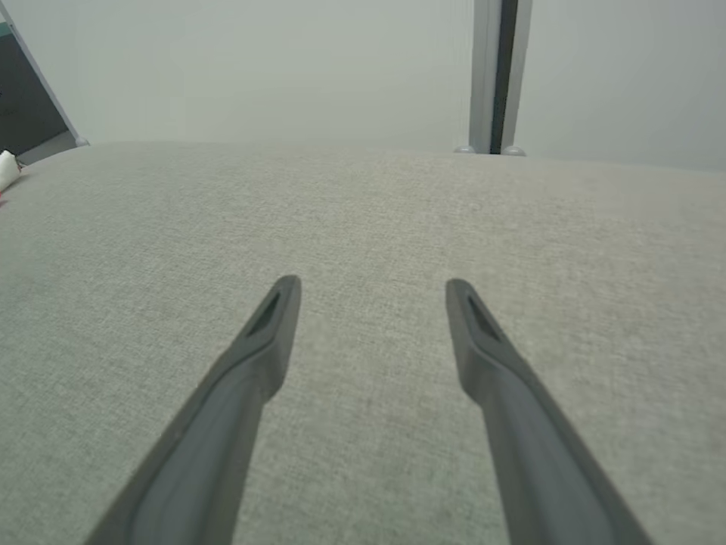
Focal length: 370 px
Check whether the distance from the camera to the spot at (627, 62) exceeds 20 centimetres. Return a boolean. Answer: True
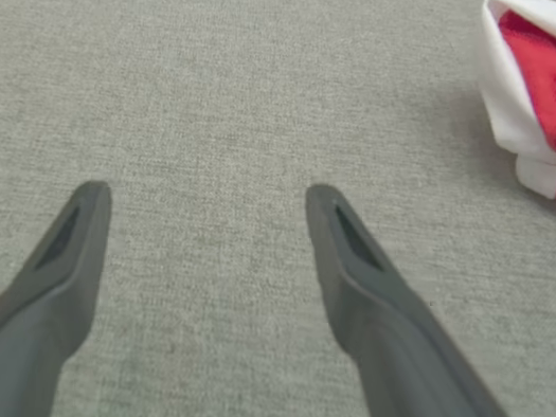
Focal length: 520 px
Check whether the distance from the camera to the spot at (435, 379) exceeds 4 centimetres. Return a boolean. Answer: True
